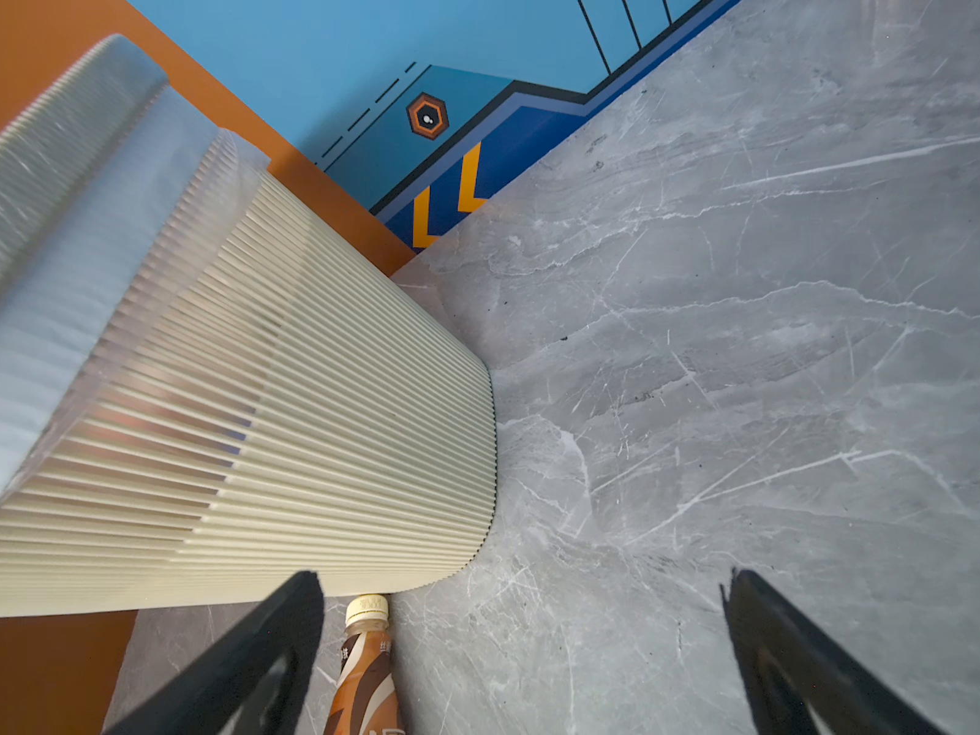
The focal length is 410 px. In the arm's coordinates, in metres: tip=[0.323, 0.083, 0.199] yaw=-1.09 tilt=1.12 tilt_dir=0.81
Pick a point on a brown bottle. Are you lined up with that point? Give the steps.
Brown bottle: pixel (362, 713)
Spot straight below the gripper: (709, 609)
Offset right in the picture ~ -0.224 m
Offset up in the picture ~ -0.051 m
Picture right, in the arm's axes = (cos(yaw), sin(yaw)) = (cos(-1.09), sin(-1.09)) = (0.462, -0.887)
Picture up, in the arm's axes = (-sin(yaw), cos(yaw)) = (0.887, 0.462)
Move = offset right * picture right + offset up * picture up = -0.224 * (0.462, -0.887) + (-0.051) * (0.887, 0.462) = (-0.149, 0.175) m
Target = tip + move = (0.323, 0.083) + (-0.149, 0.175) = (0.174, 0.258) m
Length of the move = sqrt((-0.149)**2 + 0.175**2) = 0.230 m
Lined up (within 0.02 m)? 0.230 >= 0.02, so no
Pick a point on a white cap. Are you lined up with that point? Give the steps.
White cap: pixel (371, 606)
Spot straight below the gripper: (709, 609)
Offset right in the picture ~ -0.253 m
Offset up in the picture ~ 0.008 m
Picture right, in the arm's axes = (cos(yaw), sin(yaw)) = (cos(-1.09), sin(-1.09)) = (0.462, -0.887)
Picture up, in the arm's axes = (-sin(yaw), cos(yaw)) = (0.887, 0.462)
Move = offset right * picture right + offset up * picture up = -0.253 * (0.462, -0.887) + 0.008 * (0.887, 0.462) = (-0.110, 0.228) m
Target = tip + move = (0.323, 0.083) + (-0.110, 0.228) = (0.213, 0.311) m
Length of the move = sqrt((-0.110)**2 + 0.228**2) = 0.253 m
Lined up (within 0.02 m)? 0.253 >= 0.02, so no
